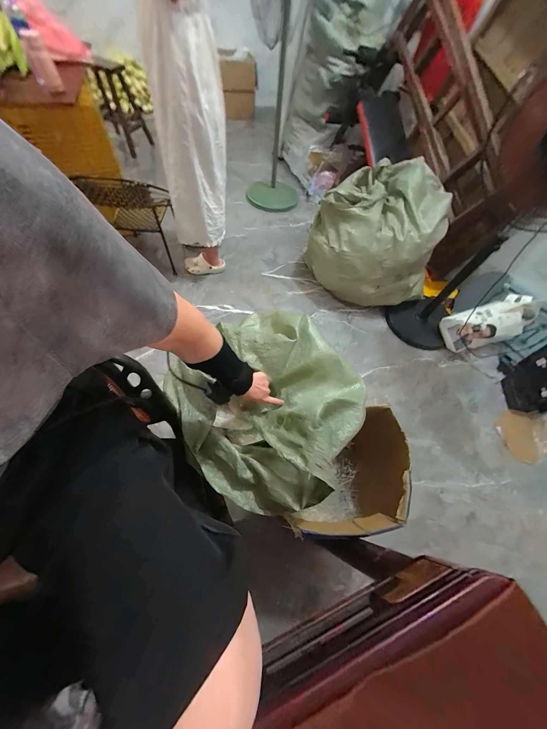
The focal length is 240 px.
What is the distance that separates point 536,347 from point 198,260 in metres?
1.912

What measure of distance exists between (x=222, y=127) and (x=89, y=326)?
51.50 inches

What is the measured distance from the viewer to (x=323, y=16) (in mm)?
1485

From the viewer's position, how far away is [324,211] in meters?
1.279

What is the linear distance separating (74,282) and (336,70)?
2469 mm

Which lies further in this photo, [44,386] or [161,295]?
[161,295]

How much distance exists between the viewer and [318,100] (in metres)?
1.841

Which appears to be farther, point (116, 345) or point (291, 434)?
point (291, 434)

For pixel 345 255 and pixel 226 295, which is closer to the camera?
pixel 345 255

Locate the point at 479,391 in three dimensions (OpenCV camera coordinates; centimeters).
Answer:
(112.8, 15.0, 133.2)

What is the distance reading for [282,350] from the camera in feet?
2.012

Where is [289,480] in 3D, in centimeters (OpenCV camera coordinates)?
(3.8, 26.5, 55.7)

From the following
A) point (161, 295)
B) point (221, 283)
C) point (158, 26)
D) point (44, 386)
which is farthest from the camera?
point (221, 283)

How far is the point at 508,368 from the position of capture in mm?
1327

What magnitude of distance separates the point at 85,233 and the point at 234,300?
4.572ft

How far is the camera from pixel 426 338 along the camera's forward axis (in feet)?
4.612

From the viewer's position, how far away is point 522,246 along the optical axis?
45.92 inches

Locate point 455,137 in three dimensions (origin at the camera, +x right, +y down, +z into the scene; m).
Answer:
(0.996, -1.246, 1.332)

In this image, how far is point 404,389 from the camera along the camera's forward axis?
1.277 meters

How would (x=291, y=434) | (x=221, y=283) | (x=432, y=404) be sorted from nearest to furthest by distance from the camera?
(x=291, y=434) → (x=432, y=404) → (x=221, y=283)

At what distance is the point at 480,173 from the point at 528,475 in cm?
153.4

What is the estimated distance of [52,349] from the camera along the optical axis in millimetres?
189

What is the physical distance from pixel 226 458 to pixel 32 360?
461 millimetres
